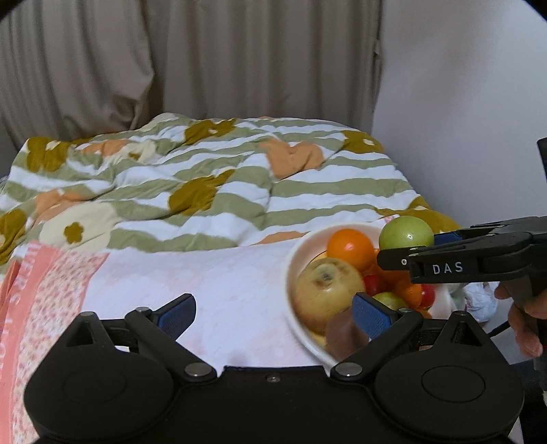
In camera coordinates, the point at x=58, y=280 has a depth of 27.5 centimetres.
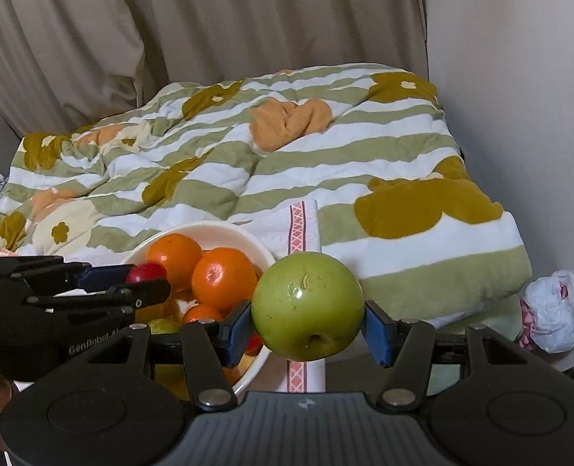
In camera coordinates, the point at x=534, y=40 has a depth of 37.8 centimetres.
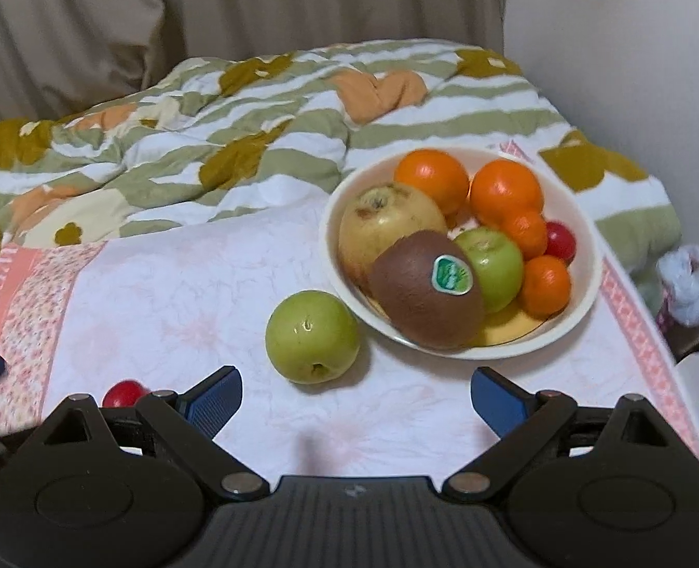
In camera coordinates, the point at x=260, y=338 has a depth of 25.7 centimetres.
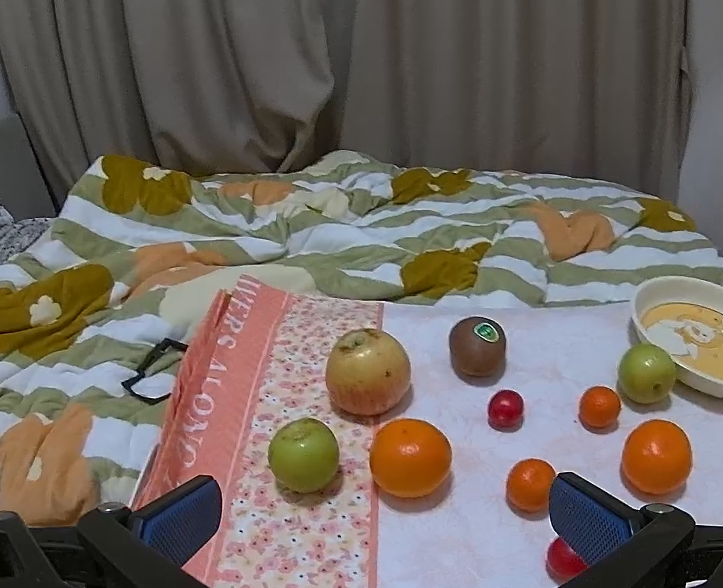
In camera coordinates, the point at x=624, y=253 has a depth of 101.2 centimetres.
